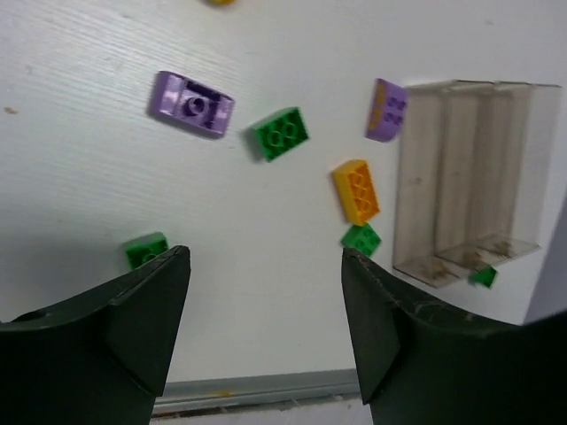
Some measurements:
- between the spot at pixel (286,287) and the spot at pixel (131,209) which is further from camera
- The spot at pixel (286,287).
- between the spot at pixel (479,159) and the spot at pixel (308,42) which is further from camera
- The spot at pixel (479,159).
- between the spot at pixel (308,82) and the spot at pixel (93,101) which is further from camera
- The spot at pixel (308,82).
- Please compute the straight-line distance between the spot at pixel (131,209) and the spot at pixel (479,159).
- 472 millimeters.
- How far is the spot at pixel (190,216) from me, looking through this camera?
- 302 millimeters.
